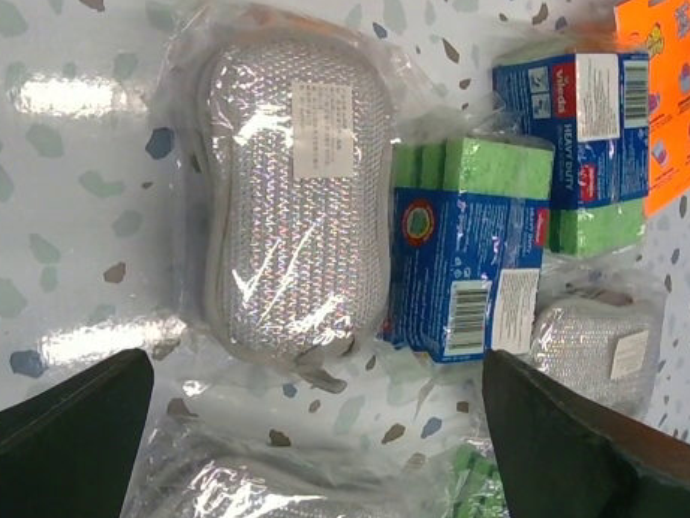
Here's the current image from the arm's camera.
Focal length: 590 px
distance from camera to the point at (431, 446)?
about 38.9 cm

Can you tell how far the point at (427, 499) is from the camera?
about 36.0 cm

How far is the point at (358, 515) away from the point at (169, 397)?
about 11.2 cm

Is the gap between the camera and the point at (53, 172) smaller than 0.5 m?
yes

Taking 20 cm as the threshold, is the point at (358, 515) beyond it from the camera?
yes

